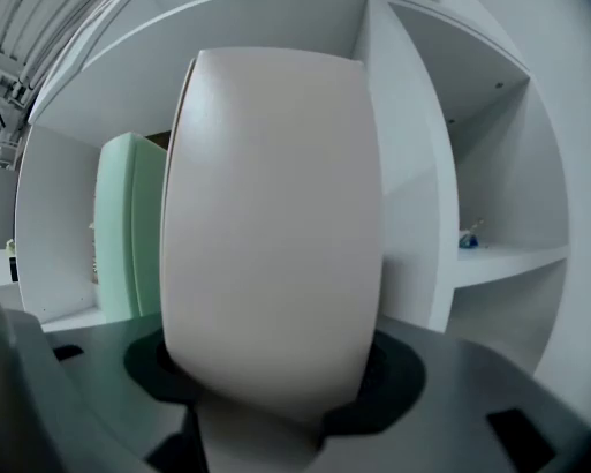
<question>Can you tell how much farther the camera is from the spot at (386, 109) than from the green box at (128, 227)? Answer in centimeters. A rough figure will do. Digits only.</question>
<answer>6</answer>
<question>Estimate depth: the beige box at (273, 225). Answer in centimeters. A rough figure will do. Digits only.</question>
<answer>6</answer>
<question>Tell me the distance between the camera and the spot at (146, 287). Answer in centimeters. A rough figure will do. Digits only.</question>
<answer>7</answer>
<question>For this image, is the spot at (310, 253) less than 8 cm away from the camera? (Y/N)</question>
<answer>Y</answer>
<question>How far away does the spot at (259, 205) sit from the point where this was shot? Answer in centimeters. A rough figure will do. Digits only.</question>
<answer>6</answer>
